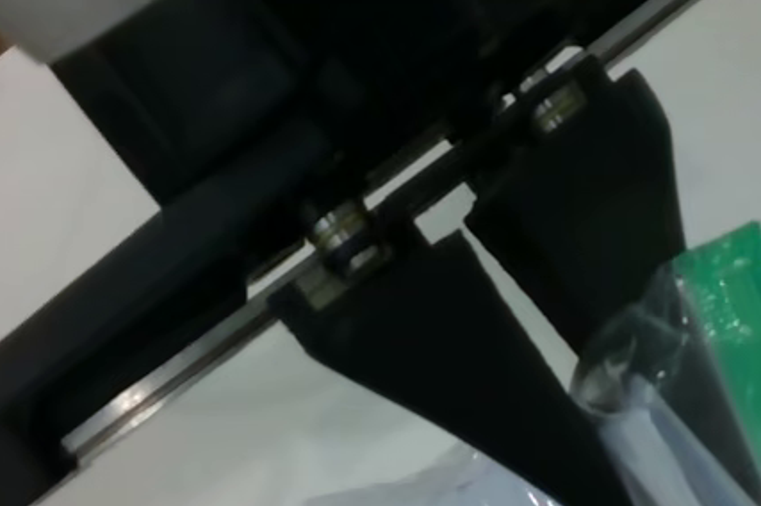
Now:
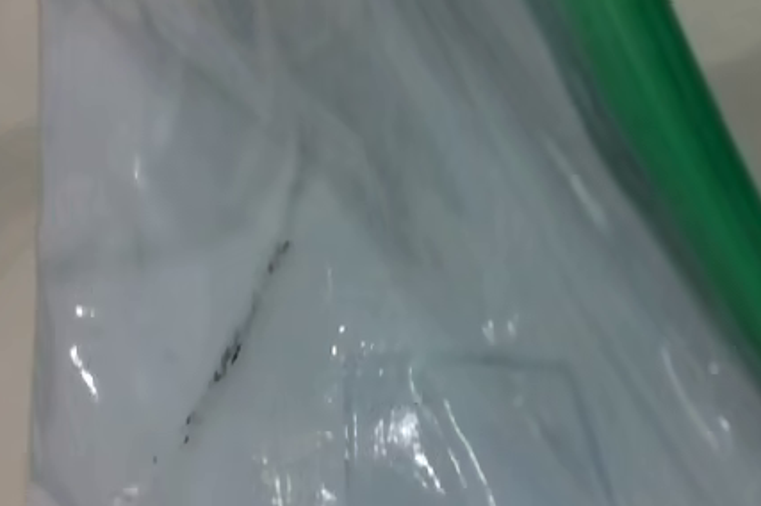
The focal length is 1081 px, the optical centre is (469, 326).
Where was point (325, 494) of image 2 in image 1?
out of view
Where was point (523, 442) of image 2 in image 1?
out of view
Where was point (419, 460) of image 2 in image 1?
out of view
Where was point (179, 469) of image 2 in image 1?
out of view
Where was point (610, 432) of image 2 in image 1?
out of view
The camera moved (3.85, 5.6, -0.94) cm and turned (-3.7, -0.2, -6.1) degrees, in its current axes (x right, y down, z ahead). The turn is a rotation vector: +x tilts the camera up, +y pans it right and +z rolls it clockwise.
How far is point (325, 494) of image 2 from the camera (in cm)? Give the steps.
Same point in image 1: out of view, so can't triangulate
Depth ≈ 25.4 cm
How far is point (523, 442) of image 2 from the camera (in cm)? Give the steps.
Same point in image 1: out of view, so can't triangulate
Depth ≈ 24.0 cm
